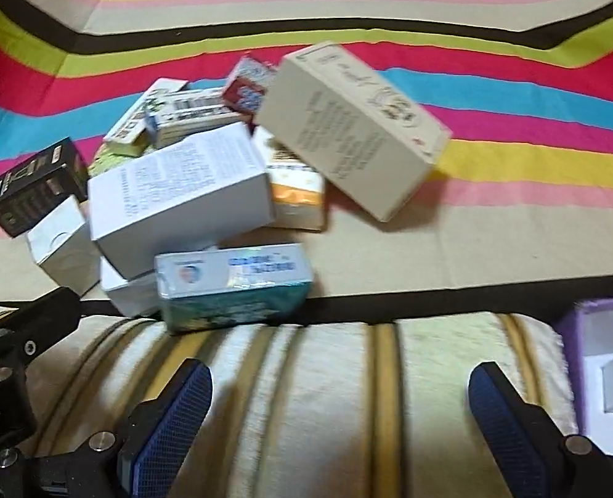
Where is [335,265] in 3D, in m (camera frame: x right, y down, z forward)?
(0.016, 0.010, 0.213)

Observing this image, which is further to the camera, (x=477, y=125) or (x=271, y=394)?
(x=477, y=125)

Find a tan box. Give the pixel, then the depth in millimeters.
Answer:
[355,127], 185 millimeters

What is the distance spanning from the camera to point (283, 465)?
11.1 centimetres

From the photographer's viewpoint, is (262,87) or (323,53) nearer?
(323,53)

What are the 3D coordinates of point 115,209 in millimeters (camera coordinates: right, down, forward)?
(-85, -18, 153)

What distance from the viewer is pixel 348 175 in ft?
0.672

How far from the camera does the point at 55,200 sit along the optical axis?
24.4 cm

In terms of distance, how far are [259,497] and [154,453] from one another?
0.048 metres

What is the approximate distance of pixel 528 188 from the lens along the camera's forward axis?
23.8 cm

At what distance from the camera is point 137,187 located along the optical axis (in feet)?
0.524

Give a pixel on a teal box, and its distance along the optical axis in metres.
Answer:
[235, 285], 0.164 metres

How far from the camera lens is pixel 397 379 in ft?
0.454

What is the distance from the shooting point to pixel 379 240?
8.68 inches

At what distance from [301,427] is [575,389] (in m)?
0.151

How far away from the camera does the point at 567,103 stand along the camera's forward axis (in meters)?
0.306

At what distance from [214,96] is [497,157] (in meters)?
0.217

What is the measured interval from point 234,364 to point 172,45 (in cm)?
40.7

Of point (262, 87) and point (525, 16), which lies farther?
point (525, 16)
